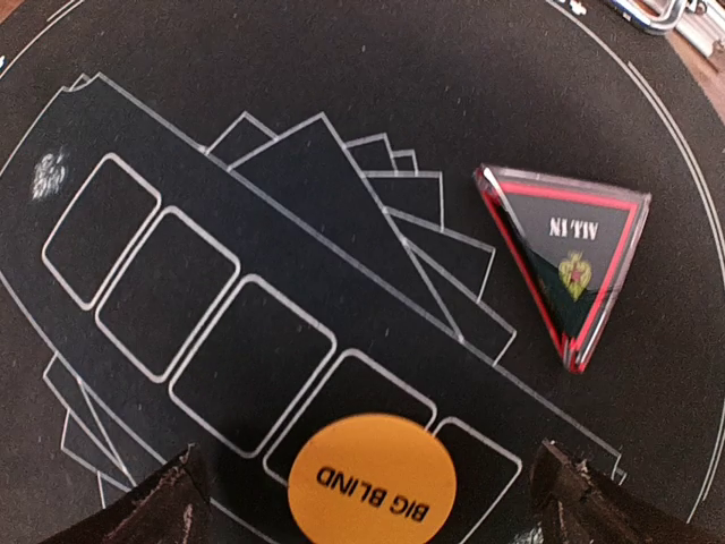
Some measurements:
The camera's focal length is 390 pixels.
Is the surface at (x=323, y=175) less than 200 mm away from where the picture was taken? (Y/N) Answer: Y
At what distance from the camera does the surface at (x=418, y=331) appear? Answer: 109 mm, roughly.
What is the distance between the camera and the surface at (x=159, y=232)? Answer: That's 108 mm.
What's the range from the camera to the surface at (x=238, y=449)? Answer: The camera is 100 mm from the surface at (x=238, y=449).
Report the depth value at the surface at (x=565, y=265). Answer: The camera is 109 mm from the surface at (x=565, y=265).
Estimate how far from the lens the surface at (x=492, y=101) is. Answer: It's roughly 121 mm from the lens.
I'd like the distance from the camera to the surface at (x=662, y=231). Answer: 119 mm from the camera.
